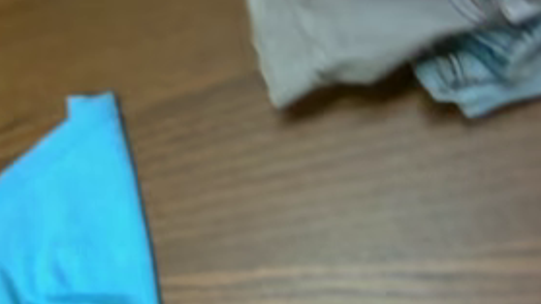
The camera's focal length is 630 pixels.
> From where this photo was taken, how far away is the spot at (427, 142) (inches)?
13.9 in
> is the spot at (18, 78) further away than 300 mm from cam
yep
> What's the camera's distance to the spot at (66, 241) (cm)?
36.4 cm
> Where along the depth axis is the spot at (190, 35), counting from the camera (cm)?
40.1 cm
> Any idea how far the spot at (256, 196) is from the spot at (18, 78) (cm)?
19.0 cm
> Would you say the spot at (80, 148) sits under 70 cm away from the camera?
yep
